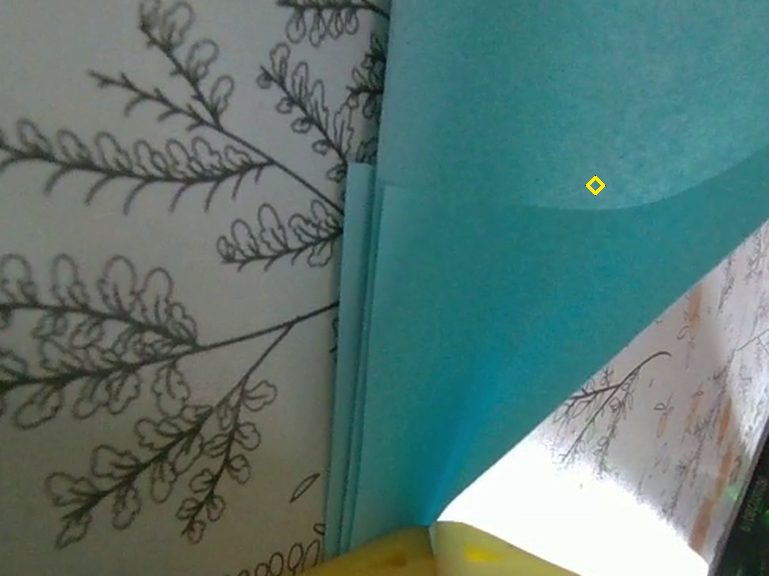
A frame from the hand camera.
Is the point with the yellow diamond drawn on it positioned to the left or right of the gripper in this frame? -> Right.
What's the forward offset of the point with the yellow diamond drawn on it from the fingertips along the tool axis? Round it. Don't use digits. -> One centimetre.
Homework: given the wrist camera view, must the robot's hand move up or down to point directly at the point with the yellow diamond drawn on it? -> Up.
